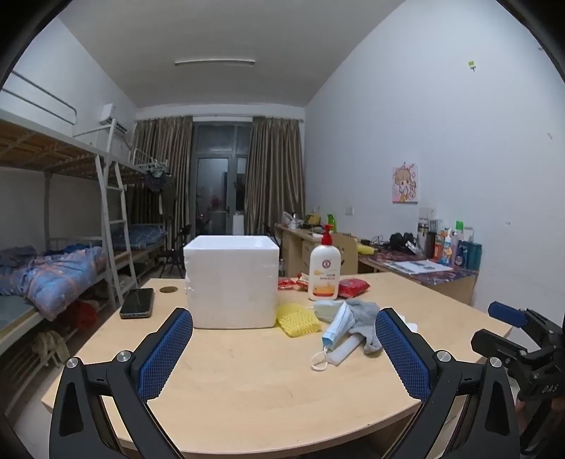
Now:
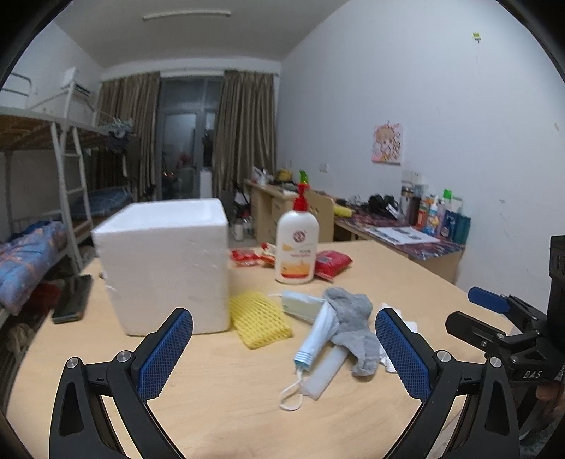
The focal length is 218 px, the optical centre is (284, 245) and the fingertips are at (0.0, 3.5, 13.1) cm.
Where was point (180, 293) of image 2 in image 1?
[244, 296]
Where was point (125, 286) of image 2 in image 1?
[203, 288]
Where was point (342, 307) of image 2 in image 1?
[357, 310]
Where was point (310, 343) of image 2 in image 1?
[333, 327]
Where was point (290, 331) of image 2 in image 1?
[319, 326]
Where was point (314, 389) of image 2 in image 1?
[336, 359]
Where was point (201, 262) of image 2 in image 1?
[261, 273]
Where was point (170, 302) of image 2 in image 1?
[234, 303]
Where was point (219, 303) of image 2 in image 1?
[270, 304]
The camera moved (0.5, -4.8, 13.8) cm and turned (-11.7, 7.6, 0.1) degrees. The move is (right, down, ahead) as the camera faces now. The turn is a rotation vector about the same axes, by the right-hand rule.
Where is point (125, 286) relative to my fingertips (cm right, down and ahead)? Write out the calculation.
Same point in image 1: (203, 288)
Lens distortion: too large to triangulate
Depth by eye ≈ 21.8 cm
Right of the camera ≈ -19.9 cm
Down from the camera ≈ 5.1 cm
Offset = (right, down, depth) - fingertips = (-19.9, 5.1, 21.8) - (0.0, 3.5, 13.1) = (-19.9, 1.6, 8.7) cm
If I closed now, would that point be between the fingertips? no
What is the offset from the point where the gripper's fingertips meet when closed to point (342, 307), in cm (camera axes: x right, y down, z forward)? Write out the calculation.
Same point in image 1: (357, 310)
Lens distortion: too large to triangulate
Depth by eye ≈ 31.1 cm
Right of the camera ≈ 8.8 cm
Down from the camera ≈ 9.2 cm
Offset = (right, down, depth) - fingertips = (8.8, 9.2, 31.1) - (0.0, 3.5, 13.1) = (8.8, 5.7, 18.0) cm
If I closed now, would that point be between the fingertips? no
